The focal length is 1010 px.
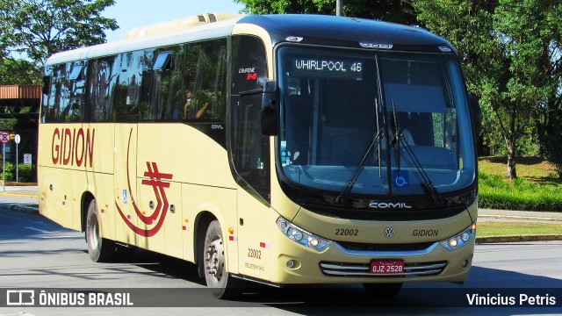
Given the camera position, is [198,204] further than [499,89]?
No

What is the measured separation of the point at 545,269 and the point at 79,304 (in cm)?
808

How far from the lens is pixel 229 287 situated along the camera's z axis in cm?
1196

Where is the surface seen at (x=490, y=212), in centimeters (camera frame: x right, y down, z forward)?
(760, 199, 3659)

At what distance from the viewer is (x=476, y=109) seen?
11852mm

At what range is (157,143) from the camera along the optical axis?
46.8 feet

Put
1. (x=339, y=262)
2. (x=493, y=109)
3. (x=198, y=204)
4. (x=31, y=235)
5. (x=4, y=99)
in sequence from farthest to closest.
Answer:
(x=4, y=99) > (x=493, y=109) > (x=31, y=235) > (x=198, y=204) > (x=339, y=262)

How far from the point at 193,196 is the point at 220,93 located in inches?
57.6

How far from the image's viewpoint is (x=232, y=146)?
1188 centimetres

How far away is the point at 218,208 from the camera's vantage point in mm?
12211

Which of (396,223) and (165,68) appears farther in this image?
(165,68)

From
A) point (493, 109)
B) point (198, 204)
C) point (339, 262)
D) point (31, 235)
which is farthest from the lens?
point (493, 109)

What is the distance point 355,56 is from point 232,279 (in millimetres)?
3006

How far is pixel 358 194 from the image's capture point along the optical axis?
10727mm

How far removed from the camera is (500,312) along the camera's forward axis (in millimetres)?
11438

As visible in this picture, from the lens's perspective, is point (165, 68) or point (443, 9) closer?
point (165, 68)

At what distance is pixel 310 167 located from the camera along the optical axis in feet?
35.5

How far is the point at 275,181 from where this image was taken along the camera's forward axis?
35.4 ft

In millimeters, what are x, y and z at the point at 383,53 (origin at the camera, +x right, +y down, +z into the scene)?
(1164, -1184, 11469)

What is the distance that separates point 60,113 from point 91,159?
231cm

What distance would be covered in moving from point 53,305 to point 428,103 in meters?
4.93

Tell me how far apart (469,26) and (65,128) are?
112 ft

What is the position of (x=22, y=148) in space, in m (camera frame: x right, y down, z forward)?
(-16.33, -0.58, 63.69)
